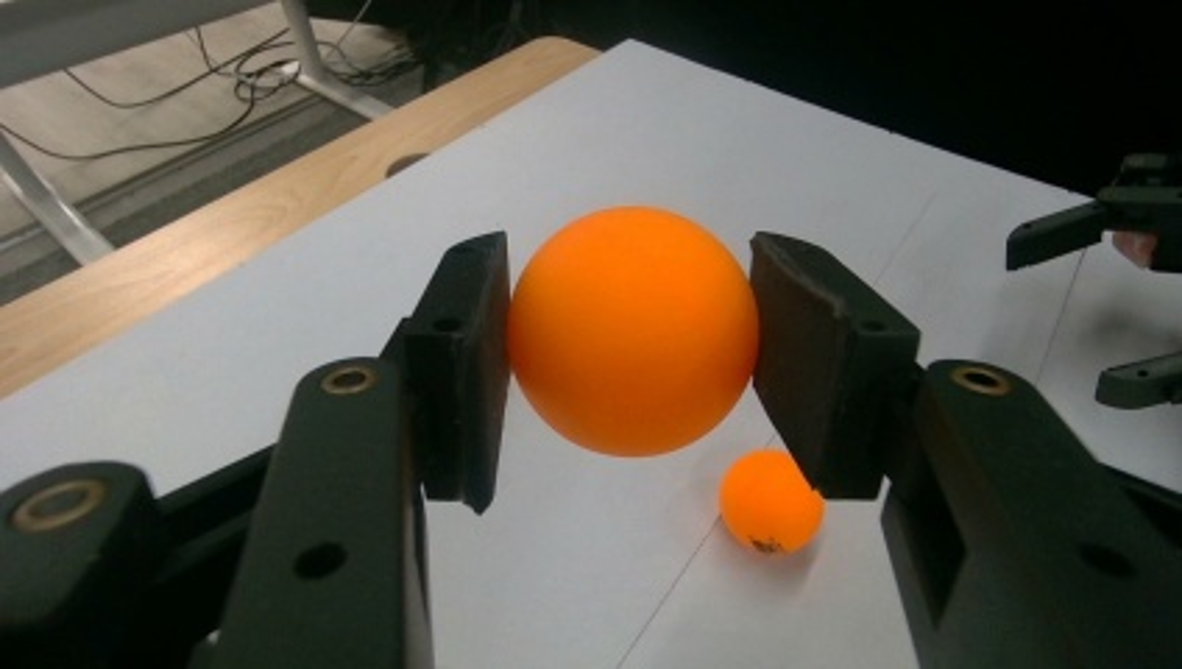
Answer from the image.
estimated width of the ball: 0.038 m
